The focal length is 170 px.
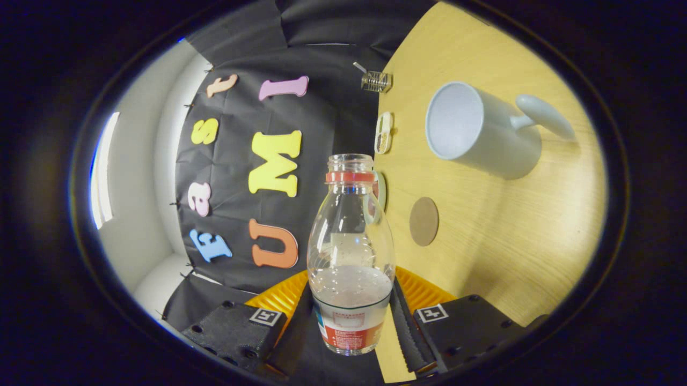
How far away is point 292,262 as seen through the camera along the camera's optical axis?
833 mm

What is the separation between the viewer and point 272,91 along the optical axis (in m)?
0.710

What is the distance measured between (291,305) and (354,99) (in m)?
0.955

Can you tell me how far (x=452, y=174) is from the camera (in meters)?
0.223

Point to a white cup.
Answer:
(477, 128)

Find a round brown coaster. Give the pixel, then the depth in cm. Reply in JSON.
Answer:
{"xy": [424, 221], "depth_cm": 28.9}

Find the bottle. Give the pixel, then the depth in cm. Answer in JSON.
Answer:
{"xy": [350, 252], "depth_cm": 9.6}

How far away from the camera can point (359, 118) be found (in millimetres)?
791

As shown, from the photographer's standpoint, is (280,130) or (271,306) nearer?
(271,306)

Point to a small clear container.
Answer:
(376,81)

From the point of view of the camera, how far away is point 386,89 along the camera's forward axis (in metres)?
0.517

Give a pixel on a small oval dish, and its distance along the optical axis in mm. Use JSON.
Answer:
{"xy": [383, 132], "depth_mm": 545}

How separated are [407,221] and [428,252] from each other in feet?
0.370

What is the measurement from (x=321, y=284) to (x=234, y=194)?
0.904 meters

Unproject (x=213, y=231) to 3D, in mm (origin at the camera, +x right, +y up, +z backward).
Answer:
(-807, -245, -773)

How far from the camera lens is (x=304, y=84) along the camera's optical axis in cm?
72.1

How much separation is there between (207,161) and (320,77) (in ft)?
2.769

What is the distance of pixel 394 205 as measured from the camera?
0.445 m

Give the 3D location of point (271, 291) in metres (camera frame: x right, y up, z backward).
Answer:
(-0.053, -0.076, -0.093)

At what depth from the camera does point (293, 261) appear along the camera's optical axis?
83.3 centimetres

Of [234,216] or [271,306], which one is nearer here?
[271,306]
